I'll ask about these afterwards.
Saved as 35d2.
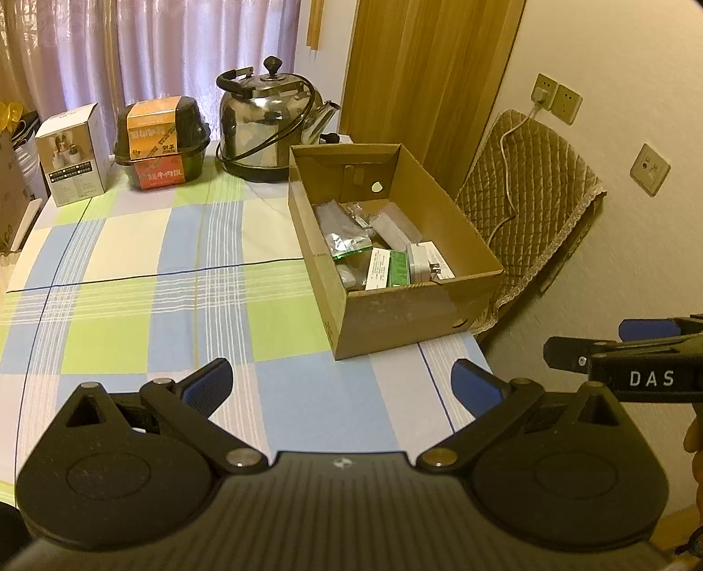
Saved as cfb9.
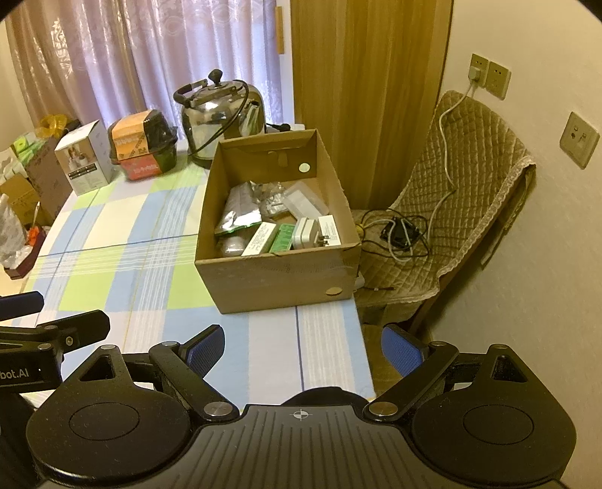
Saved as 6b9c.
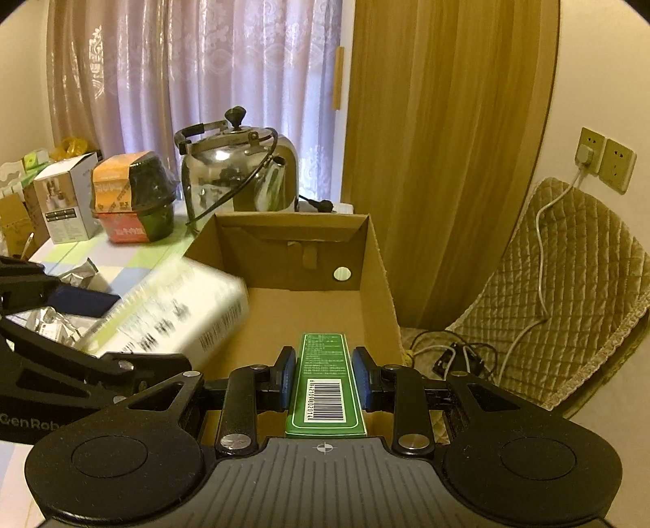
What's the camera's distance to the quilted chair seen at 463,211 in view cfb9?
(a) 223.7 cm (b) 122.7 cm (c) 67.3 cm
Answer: c
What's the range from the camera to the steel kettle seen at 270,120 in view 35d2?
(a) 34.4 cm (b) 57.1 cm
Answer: b
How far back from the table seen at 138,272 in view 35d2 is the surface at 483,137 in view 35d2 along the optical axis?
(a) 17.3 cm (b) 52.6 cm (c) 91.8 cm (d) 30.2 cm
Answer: b
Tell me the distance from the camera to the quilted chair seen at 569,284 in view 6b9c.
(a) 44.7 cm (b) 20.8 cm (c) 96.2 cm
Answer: a
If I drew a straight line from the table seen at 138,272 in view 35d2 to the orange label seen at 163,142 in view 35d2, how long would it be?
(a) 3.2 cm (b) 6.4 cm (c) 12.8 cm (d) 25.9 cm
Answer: d
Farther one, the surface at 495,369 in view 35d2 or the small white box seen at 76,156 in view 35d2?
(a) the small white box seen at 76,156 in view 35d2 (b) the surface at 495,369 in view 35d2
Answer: b
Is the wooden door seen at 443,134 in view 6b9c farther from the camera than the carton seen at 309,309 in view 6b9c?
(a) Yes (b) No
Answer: a
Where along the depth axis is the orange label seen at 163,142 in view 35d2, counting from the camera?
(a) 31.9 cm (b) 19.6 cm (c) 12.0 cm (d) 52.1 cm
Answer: d
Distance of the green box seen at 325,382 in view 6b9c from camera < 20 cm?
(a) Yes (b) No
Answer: a
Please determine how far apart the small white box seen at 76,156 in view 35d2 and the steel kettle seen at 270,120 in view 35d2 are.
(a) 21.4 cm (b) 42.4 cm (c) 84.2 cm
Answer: b
